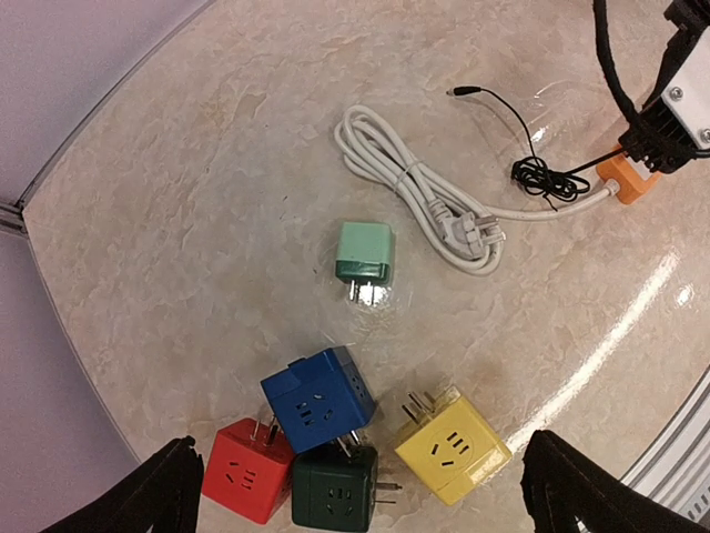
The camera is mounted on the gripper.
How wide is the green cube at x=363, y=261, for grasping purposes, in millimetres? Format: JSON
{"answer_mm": 42}

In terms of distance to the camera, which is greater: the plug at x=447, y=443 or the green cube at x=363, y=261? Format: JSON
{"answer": "green cube"}

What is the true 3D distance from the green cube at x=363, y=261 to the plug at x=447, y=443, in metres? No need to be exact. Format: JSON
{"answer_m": 0.15}

